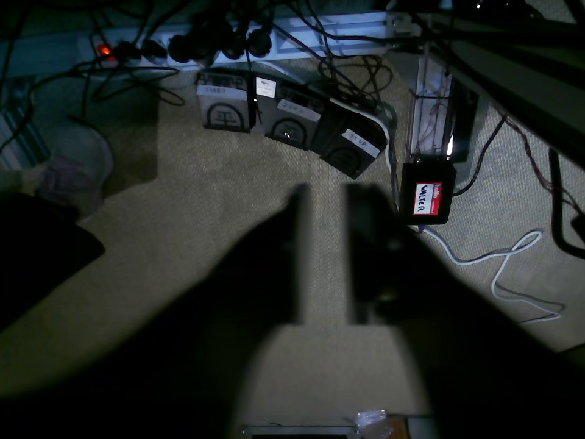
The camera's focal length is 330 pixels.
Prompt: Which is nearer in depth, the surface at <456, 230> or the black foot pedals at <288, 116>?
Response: the black foot pedals at <288, 116>

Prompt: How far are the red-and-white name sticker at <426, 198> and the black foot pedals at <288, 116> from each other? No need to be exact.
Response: 29 cm

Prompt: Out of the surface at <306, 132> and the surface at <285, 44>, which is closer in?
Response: the surface at <285, 44>

